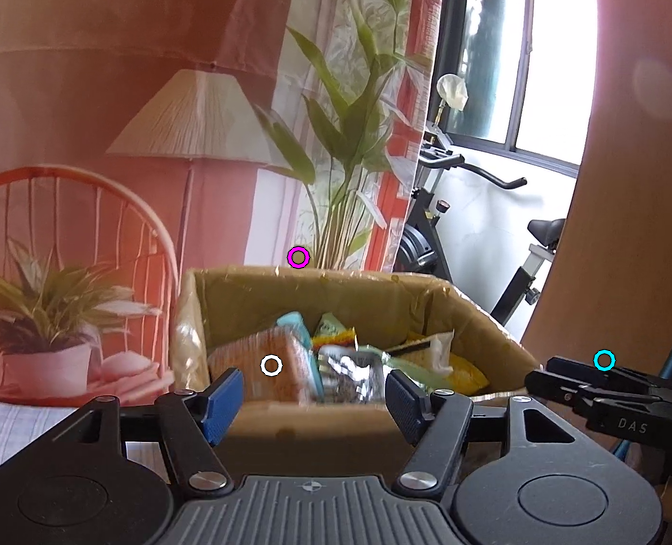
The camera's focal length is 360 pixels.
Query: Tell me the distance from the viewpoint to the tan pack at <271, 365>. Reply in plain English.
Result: 25.8 centimeters or so.
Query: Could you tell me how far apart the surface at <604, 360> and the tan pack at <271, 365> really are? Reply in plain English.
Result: It's about 59.7 centimeters.
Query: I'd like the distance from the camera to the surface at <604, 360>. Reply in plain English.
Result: Close to 49.9 centimeters.
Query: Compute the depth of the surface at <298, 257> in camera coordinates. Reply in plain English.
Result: Close to 62.8 centimeters.
